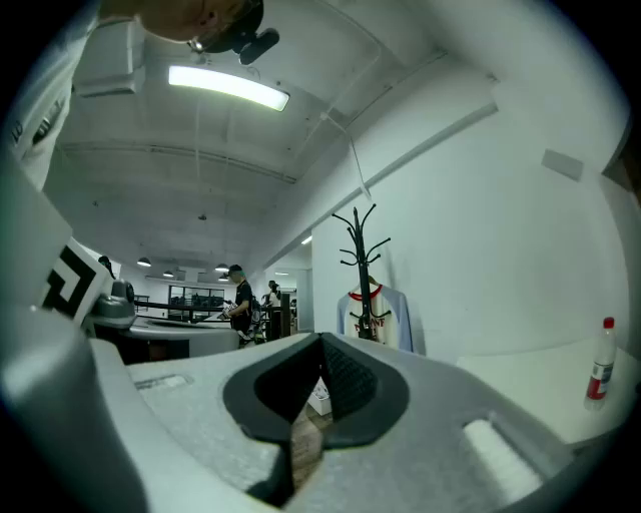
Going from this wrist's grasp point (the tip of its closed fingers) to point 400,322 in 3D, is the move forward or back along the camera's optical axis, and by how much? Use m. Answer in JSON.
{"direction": "forward", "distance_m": 0.656}

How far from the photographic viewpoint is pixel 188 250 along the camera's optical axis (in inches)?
208.13

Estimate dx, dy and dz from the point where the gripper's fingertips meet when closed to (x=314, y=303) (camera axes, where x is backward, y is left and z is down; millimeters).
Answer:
(-1787, 64, 556)

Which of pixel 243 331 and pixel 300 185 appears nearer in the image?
pixel 243 331

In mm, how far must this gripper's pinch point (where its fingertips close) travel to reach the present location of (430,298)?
991

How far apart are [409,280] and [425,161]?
0.883 m

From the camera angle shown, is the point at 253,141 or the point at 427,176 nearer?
the point at 427,176

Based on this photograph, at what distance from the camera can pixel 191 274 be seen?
5.454m

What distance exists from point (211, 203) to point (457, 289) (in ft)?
16.060

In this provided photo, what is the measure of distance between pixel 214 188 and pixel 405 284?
4.084 meters

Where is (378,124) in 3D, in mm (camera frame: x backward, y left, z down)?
(-1220, -597, -1361)

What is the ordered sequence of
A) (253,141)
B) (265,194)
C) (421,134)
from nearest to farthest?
(421,134)
(253,141)
(265,194)

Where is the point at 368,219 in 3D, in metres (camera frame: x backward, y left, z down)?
(-1.329, -0.435, -0.329)

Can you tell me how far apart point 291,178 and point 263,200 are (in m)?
1.200

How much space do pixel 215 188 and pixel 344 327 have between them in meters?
3.914

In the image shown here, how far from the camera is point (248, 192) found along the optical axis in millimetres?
3298

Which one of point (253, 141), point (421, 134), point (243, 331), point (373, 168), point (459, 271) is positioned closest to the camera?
point (459, 271)

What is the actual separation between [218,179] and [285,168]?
61.86 inches

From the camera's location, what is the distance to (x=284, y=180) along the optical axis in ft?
9.419

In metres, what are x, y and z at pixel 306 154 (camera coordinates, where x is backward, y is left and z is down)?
(-2.321, 0.234, -1.745)

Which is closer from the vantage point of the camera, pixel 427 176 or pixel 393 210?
pixel 427 176

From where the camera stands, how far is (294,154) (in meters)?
2.353

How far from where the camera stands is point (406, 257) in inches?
38.48

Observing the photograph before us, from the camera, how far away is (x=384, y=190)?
120.0cm

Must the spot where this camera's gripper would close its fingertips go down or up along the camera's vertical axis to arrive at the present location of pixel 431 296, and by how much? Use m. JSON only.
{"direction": "down", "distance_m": 0.194}

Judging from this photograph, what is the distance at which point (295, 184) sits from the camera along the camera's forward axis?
2.962 m

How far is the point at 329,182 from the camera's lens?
190.3cm
